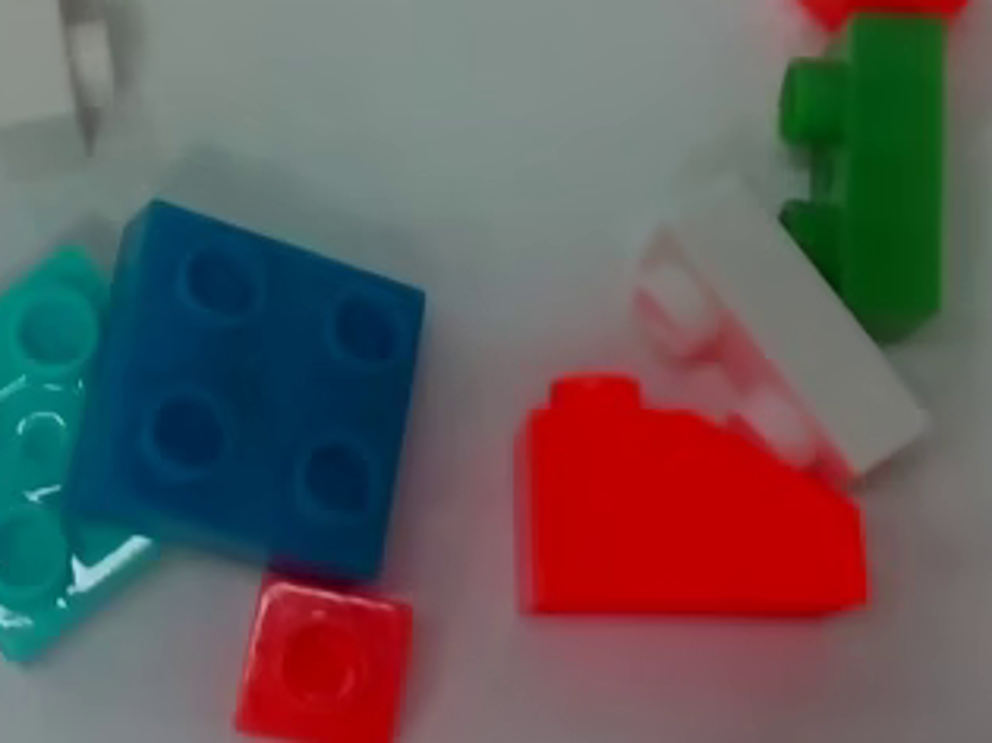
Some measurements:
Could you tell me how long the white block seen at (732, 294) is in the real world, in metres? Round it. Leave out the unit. 0.03
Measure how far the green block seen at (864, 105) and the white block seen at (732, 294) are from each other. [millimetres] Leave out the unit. 25
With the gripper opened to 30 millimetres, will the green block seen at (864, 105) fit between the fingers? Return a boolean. true
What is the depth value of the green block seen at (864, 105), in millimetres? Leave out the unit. 198
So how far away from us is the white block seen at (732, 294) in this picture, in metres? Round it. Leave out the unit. 0.19
